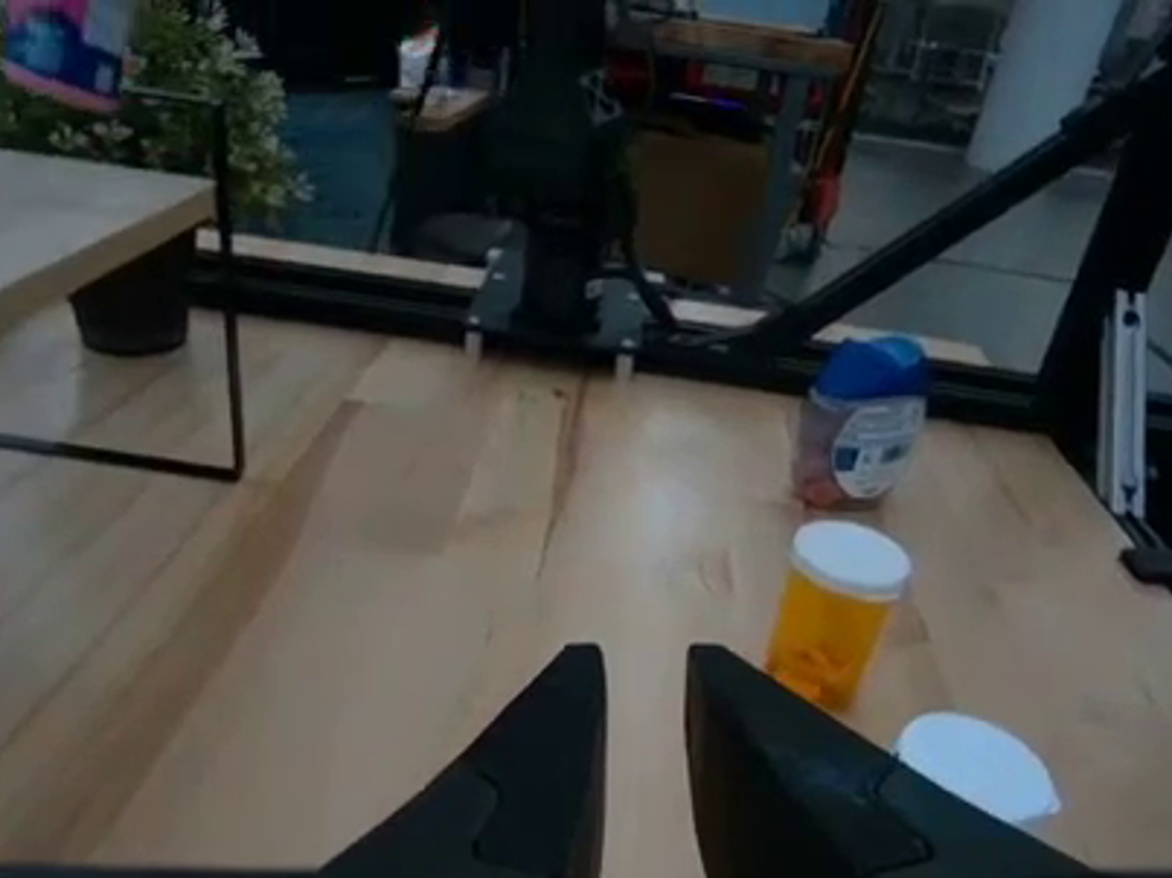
2 cm wide hole, the white cap @ (844,553) pass or not
True or false?
Answer:
false
Report the depth value at the white cap @ (844,553). Give it in centimeters. Tell me briefly.
Answer:
I'd say 36.5 cm.
